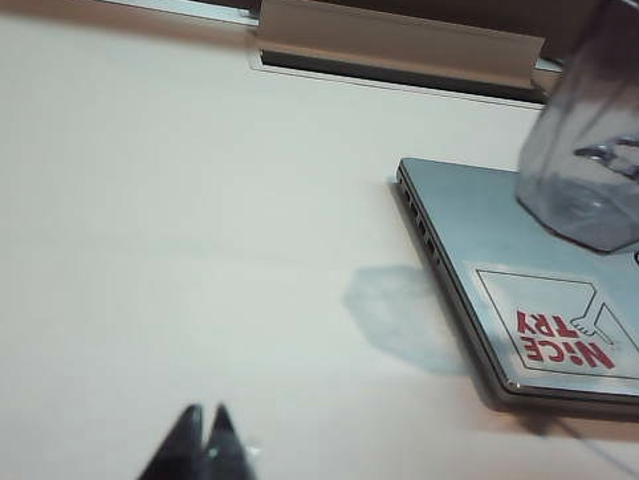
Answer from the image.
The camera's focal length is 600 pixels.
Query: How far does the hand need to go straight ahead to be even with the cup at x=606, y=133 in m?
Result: 0.163 metres
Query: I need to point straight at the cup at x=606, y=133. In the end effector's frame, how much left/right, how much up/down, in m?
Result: right 0.146 metres, down 0.021 metres
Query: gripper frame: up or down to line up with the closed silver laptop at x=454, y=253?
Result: down
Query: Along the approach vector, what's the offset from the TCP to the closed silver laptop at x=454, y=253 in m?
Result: 0.246 metres
